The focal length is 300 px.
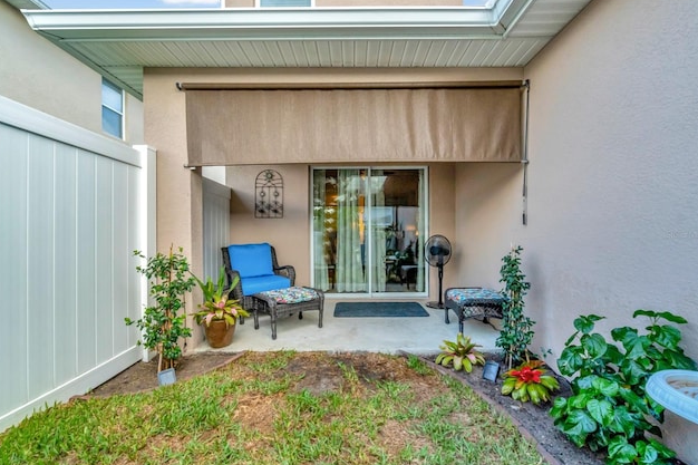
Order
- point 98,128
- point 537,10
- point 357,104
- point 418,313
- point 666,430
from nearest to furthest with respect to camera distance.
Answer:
point 666,430 → point 537,10 → point 357,104 → point 418,313 → point 98,128

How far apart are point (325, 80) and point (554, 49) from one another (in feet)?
6.99

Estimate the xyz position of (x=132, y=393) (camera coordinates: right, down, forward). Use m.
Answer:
(-1.75, 1.30, 2.41)

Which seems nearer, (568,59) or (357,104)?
(568,59)

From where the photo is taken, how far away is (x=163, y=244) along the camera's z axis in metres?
3.21

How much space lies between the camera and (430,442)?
1848mm

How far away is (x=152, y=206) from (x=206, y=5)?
6.73 feet

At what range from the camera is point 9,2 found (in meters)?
4.14

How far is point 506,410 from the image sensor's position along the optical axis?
6.97ft

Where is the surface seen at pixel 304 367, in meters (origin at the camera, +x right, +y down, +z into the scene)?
(-0.42, 1.29, 2.85)

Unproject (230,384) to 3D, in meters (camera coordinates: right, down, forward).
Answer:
(-0.99, 1.27, 2.49)

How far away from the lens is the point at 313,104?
10.3ft

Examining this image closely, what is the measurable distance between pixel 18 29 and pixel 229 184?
3.44 meters

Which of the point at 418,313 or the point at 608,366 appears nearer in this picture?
the point at 608,366

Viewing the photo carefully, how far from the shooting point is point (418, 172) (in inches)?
223

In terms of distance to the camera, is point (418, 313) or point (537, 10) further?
point (418, 313)

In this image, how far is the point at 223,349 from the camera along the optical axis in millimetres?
3248

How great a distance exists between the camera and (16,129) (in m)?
1.91

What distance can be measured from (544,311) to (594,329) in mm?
608

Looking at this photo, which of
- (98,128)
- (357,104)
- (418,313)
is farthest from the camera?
(98,128)

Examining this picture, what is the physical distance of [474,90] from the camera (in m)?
3.10

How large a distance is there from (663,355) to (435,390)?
1446 millimetres

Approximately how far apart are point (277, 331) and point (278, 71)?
3.02 meters
